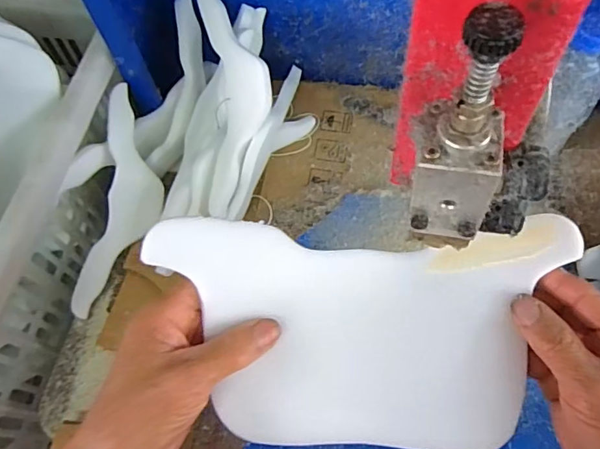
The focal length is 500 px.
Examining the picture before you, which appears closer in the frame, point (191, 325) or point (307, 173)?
point (191, 325)

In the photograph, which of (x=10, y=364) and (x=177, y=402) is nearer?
(x=177, y=402)

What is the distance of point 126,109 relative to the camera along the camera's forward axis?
0.55 m

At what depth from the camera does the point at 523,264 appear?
304mm

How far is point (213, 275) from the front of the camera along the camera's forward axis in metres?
0.30

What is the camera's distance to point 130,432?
0.871 ft

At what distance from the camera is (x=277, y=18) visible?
0.57 m

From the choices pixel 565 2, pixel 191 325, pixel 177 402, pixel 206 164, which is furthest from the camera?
pixel 206 164

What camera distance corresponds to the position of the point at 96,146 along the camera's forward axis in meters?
0.55

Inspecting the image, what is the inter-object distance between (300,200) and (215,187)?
101 millimetres

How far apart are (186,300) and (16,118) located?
352 mm

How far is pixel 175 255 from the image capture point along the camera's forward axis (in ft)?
0.95

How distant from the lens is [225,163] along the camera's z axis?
52.0 cm

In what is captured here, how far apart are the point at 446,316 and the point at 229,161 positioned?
0.964 feet

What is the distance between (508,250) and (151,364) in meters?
0.22

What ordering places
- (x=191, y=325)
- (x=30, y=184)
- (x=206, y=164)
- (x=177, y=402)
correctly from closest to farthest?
(x=177, y=402)
(x=191, y=325)
(x=30, y=184)
(x=206, y=164)

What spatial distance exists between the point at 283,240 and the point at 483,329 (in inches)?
5.33

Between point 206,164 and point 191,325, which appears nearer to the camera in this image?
point 191,325

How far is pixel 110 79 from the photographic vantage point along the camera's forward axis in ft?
1.84

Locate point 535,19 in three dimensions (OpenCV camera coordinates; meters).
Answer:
(0.084, -0.073, 0.172)

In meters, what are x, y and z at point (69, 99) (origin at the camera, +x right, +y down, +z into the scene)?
(-0.237, -0.129, 0.511)

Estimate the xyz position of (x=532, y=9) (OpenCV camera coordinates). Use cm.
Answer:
(8.1, -7.5, 16.9)

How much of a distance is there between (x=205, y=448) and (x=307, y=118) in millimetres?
378
